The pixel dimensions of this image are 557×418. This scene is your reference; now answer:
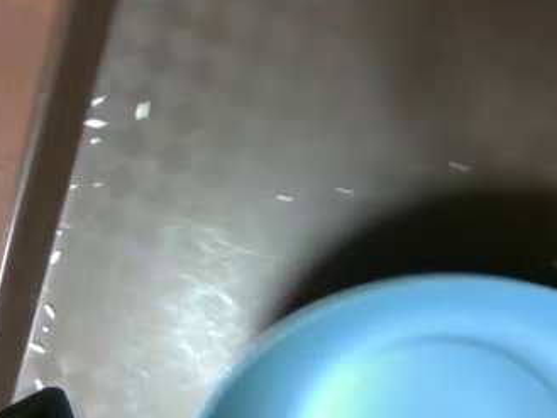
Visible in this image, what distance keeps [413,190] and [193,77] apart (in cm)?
9.7

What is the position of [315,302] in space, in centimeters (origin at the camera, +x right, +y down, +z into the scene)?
(1.6, 3.9, 23.1)

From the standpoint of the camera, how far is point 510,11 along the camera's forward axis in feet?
0.636

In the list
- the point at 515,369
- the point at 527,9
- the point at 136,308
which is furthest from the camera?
the point at 136,308

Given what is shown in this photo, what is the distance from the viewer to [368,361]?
0.751 feet

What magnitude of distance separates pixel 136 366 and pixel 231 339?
0.157ft

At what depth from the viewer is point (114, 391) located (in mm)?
260

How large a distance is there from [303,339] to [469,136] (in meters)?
0.104

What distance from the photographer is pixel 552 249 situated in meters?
0.206

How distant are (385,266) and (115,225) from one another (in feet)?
0.379

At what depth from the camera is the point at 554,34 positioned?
19.2 cm

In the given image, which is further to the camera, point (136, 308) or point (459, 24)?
point (136, 308)

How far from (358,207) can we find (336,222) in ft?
0.036

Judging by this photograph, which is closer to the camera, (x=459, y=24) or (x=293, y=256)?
(x=459, y=24)

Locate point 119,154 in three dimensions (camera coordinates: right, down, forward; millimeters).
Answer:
(-65, -22, 235)

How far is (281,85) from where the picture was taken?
0.216m

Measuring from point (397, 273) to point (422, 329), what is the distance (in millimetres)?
25

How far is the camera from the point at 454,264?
215mm

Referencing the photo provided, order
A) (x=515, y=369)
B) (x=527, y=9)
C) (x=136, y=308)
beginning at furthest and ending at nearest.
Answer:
(x=136, y=308) → (x=515, y=369) → (x=527, y=9)

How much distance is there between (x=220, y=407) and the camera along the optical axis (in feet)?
0.714

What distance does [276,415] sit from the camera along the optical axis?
0.235 m

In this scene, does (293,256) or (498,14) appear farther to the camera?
(293,256)

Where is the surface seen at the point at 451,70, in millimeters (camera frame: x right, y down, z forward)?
(65, -52, 202)
